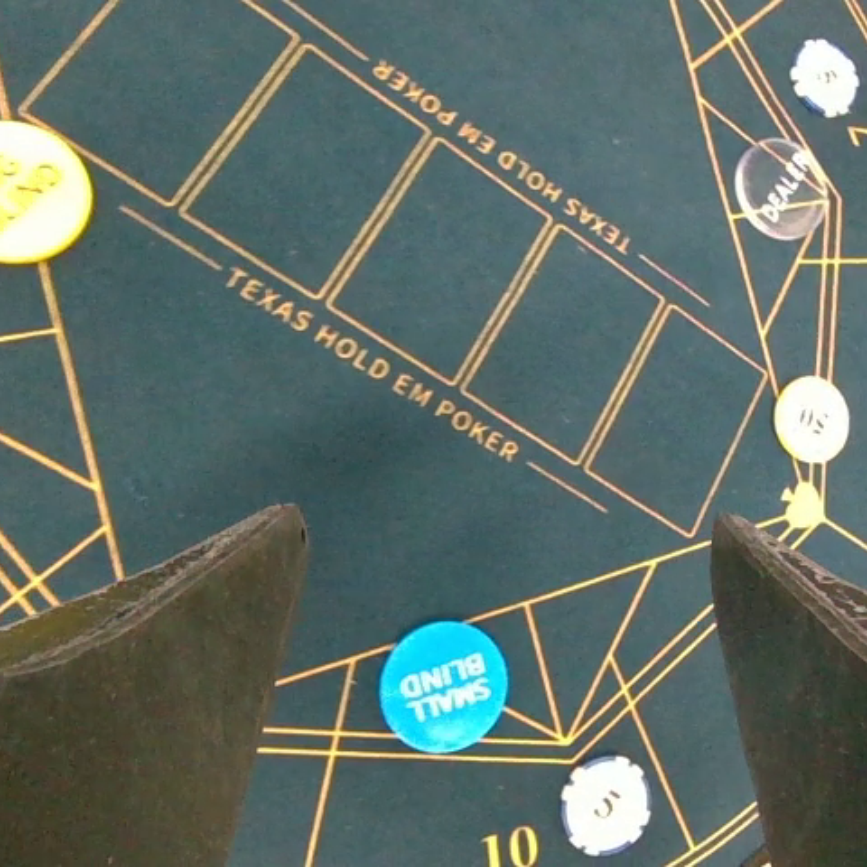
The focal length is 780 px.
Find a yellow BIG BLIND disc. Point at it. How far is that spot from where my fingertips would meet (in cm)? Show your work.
Where the fingertips would meet: at (504, 530), depth ≈ 14.9 cm
Yellow BIG BLIND disc: at (4, 181), depth ≈ 27.1 cm
Forward = object depth − fingertip depth = 27.1 − 14.9 = 12.2 cm
Right of the fingertips ≈ -18.1 cm
Down from the fingertips ≈ -10.8 cm
Straight-line distance = √(forward² + right² + down²) = √(12.2² + (-18.1)² + (-10.8)²) = 24.4 cm
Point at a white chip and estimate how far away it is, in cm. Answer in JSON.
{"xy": [604, 799], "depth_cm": 32.3}
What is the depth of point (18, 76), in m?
0.280
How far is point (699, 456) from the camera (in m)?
0.356
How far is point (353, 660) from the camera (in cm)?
29.8
